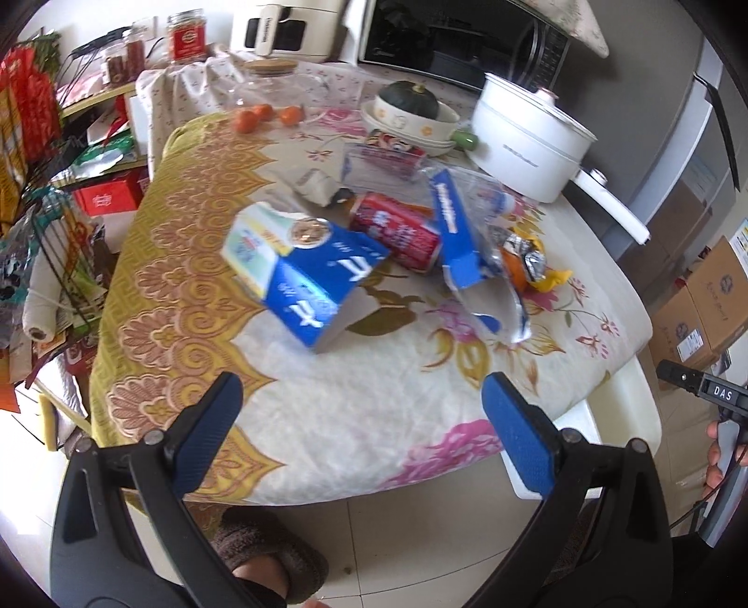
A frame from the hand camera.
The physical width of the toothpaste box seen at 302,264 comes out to 7.7 centimeters.
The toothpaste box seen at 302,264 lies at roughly 18.9 centimeters from the camera.
